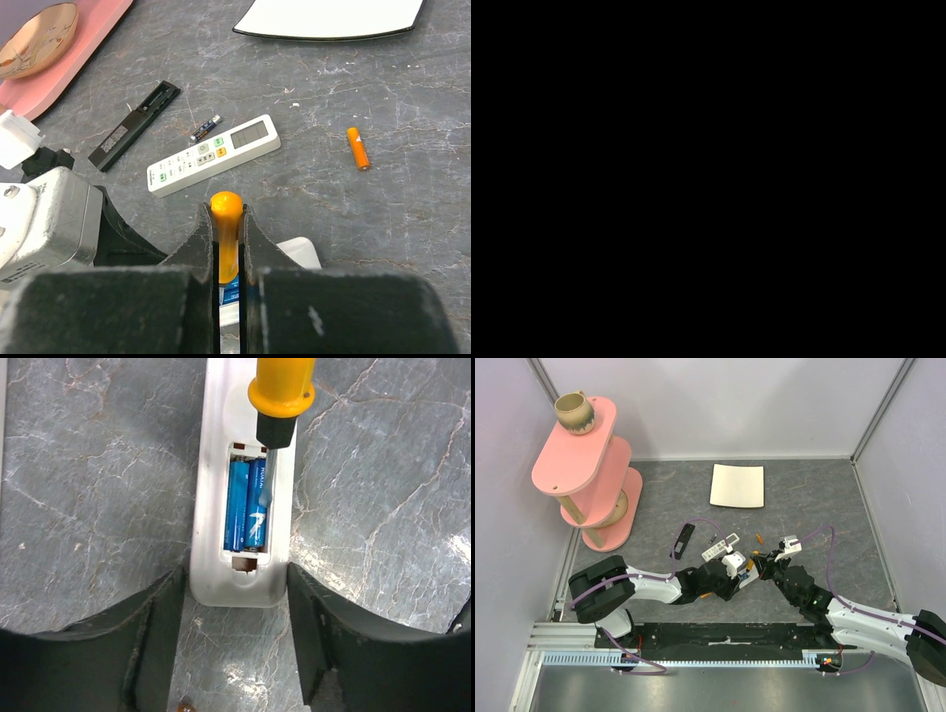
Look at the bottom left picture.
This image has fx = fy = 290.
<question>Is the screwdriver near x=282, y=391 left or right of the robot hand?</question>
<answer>Right</answer>
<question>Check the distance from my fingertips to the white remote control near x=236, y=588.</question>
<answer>1.5 centimeters</answer>
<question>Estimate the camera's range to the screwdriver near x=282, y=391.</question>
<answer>7.8 centimeters</answer>
